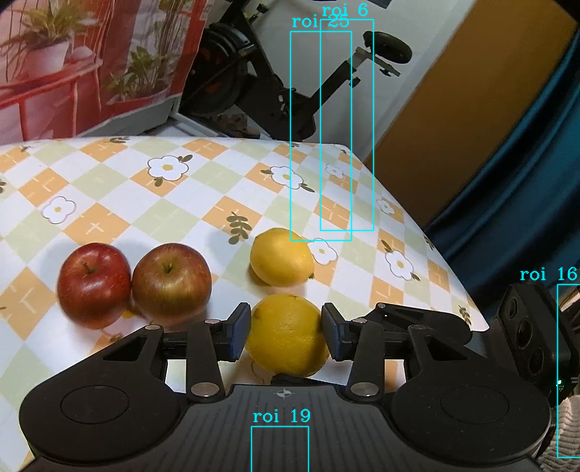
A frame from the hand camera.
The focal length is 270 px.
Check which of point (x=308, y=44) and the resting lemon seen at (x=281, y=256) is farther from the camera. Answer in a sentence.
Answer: Between point (x=308, y=44) and the resting lemon seen at (x=281, y=256), the one lying at greater depth is point (x=308, y=44).
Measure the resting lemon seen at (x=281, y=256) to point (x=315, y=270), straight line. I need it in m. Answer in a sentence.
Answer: Measured point to point, the resting lemon seen at (x=281, y=256) and point (x=315, y=270) are 0.086 m apart.
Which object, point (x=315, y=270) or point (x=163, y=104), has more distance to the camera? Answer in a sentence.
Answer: From the camera's viewpoint, the farther of point (x=315, y=270) and point (x=163, y=104) is point (x=163, y=104).
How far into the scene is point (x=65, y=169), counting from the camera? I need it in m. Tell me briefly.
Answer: The camera is separated from point (x=65, y=169) by 0.254 m.
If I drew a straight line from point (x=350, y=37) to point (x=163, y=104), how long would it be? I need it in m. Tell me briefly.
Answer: The estimated distance from point (x=163, y=104) to point (x=350, y=37) is 0.939 m.
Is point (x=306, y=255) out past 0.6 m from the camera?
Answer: No
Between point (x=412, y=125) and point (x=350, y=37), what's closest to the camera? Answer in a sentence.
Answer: Comparing how far point (x=412, y=125) and point (x=350, y=37) are from the camera, the nearer is point (x=412, y=125).
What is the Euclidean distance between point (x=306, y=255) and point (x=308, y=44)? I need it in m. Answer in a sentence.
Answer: The segment joining point (x=306, y=255) and point (x=308, y=44) has a length of 1.310 m.
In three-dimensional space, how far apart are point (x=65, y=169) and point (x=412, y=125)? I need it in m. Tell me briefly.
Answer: distance from point (x=65, y=169) to point (x=412, y=125) is roughly 0.854 m
